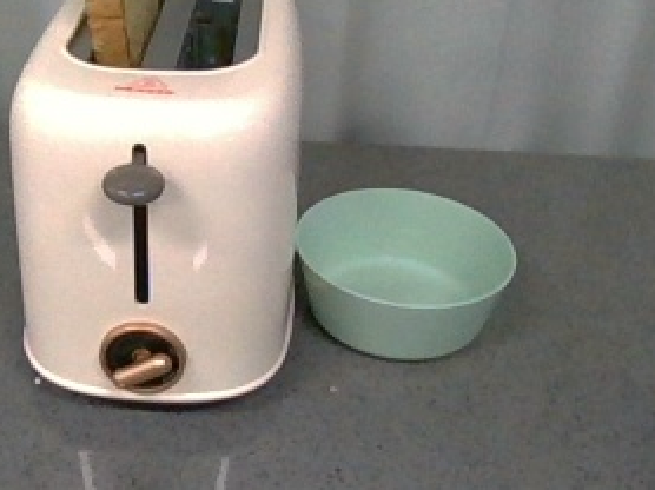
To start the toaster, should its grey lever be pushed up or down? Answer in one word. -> Down
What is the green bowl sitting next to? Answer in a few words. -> A white toaster
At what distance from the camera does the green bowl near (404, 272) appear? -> around 22.7 inches
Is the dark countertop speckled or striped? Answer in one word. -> Speckled
